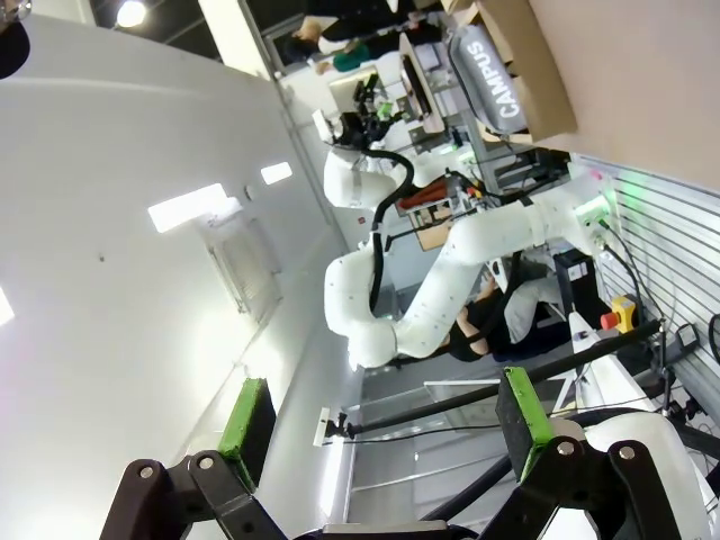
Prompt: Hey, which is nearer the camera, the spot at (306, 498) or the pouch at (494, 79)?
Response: The pouch at (494, 79)

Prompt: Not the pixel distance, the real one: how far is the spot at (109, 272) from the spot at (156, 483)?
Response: 2.05 meters

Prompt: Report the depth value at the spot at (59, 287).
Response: 1.44 meters

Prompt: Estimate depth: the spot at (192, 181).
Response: 2.75 meters

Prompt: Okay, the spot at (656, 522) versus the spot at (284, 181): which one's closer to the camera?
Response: The spot at (656, 522)

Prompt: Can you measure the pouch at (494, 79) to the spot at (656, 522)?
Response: 0.72 meters

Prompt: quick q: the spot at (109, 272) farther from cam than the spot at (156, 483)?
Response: Yes

